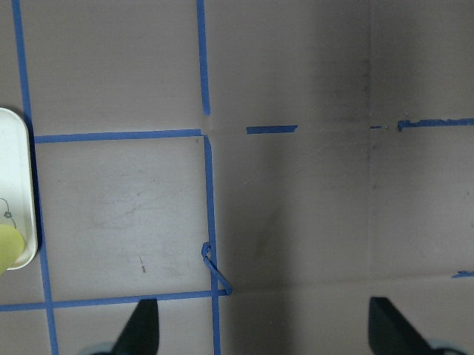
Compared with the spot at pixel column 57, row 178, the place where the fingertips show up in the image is lower.
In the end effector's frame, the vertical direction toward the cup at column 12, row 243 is down.
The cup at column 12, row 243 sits 0.428 meters from the gripper's fingertips.
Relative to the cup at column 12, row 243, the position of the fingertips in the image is lower.
